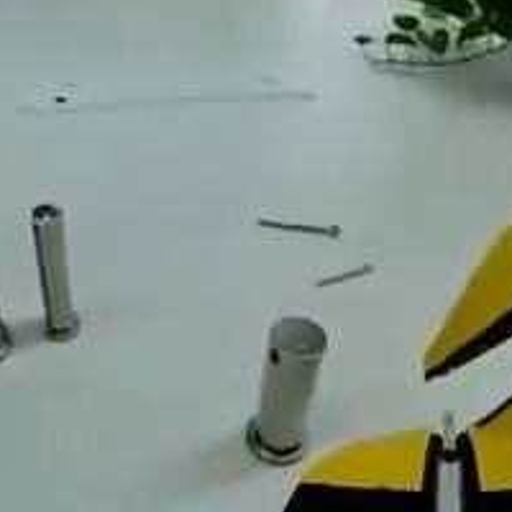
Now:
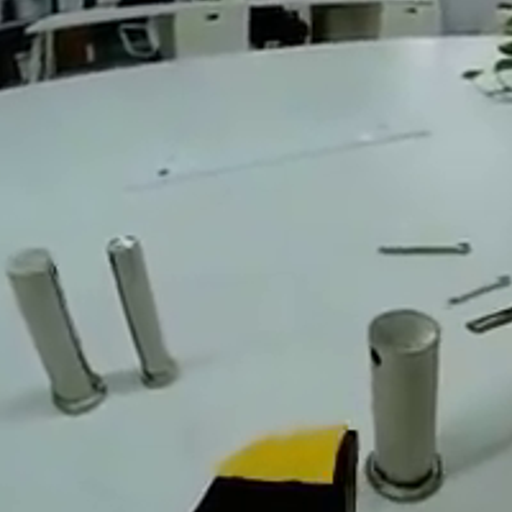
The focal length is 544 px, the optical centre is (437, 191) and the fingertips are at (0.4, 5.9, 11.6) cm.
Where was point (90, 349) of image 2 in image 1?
[2, 300]
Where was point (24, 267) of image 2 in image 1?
out of view
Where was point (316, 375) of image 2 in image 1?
[202, 342]
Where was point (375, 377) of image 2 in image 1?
[268, 370]
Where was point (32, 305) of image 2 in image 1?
out of view
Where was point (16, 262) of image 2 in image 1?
out of view
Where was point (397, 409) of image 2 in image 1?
[283, 397]
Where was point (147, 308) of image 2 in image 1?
[60, 272]
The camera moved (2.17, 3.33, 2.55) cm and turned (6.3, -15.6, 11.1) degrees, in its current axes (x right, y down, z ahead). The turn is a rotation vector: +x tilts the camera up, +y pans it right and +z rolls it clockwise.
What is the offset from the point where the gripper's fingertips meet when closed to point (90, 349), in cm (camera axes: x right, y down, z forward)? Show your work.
Match in image 1: (2, 300)
Lens distortion: too large to triangulate
Depth ≈ 20.3 cm
Right of the camera ≈ -15.8 cm
Down from the camera ≈ 7.2 cm
Offset = (right, down, depth) − fingertips = (-15.8, 7.2, 20.3) − (0.4, 5.9, 11.6) = (-16.2, 1.3, 8.7) cm
If I closed now, would that point be between the fingertips? no
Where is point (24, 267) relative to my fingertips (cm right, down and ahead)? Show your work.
Match in image 1: out of view, so can't triangulate
Depth ≈ 14.8 cm
Right of the camera ≈ -14.5 cm
Down from the camera ≈ 2.6 cm
Offset = (right, down, depth) − fingertips = (-14.5, 2.6, 14.8) − (0.4, 5.9, 11.6) = (-14.9, -3.3, 3.2) cm
If I closed now, would that point be between the fingertips? no
